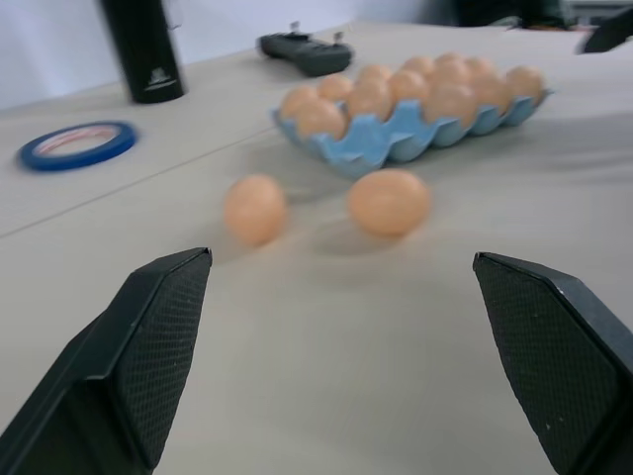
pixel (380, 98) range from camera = 32.0 centimeters
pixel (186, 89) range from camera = 57.4 centimeters
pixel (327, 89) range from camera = 35.0 centimeters
